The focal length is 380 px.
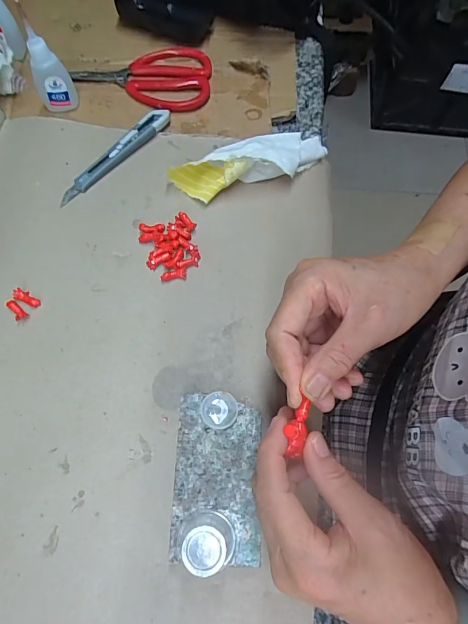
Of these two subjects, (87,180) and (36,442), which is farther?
(87,180)

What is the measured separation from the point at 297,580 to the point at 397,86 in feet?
5.086

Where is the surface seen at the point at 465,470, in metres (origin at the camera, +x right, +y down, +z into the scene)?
(0.125, 0.087, 0.199)

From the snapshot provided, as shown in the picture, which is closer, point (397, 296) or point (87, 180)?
point (397, 296)

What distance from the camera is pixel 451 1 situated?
46.94 inches

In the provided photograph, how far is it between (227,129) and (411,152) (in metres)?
1.305

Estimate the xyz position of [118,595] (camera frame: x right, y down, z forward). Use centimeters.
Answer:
(-7.7, 18.9, 23.2)

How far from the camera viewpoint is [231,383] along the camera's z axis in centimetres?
30.1

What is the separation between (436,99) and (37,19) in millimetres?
1335

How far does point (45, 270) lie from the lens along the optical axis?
33.4cm

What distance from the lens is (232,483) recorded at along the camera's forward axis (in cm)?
25.0

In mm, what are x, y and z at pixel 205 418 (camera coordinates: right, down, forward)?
(-21, 78, 267)

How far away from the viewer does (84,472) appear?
0.874ft

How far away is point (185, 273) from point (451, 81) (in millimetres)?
1442

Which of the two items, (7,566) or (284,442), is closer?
(284,442)

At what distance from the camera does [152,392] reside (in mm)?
294

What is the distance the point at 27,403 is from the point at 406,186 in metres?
1.424

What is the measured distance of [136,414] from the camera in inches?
11.26

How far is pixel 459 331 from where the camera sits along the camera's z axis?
9.26 inches

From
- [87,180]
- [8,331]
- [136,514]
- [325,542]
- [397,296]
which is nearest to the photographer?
[325,542]

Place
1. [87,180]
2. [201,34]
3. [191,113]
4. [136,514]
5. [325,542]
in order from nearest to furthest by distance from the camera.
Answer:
[325,542] → [136,514] → [87,180] → [191,113] → [201,34]

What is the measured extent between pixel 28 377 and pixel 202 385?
0.139m

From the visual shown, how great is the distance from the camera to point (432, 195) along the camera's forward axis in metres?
1.374
